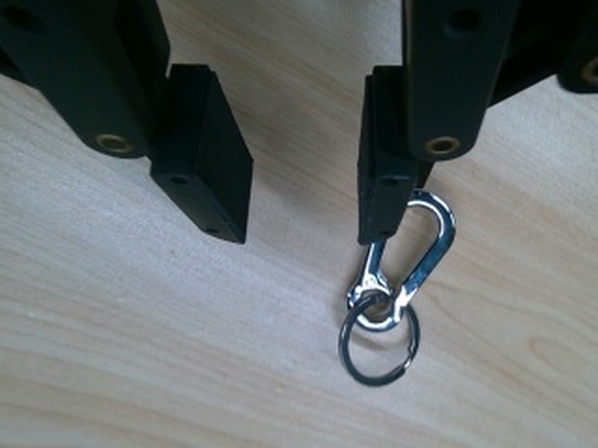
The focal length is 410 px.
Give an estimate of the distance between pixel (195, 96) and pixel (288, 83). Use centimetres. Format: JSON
{"estimate_cm": 4.4}

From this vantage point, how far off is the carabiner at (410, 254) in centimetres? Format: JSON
{"estimate_cm": 12.9}

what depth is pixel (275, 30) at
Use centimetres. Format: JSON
{"estimate_cm": 11.2}

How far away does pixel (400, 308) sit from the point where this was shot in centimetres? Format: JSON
{"estimate_cm": 12.9}

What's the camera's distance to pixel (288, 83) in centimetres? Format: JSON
{"estimate_cm": 11.6}

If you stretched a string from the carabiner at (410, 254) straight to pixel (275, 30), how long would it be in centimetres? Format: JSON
{"estimate_cm": 7.8}

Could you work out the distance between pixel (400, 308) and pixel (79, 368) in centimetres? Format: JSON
{"estimate_cm": 10.7}

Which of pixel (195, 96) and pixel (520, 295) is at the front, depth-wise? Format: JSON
{"estimate": "pixel (195, 96)"}

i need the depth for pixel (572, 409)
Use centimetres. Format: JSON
{"estimate_cm": 14.6}

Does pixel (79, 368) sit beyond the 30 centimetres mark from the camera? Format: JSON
{"estimate": false}

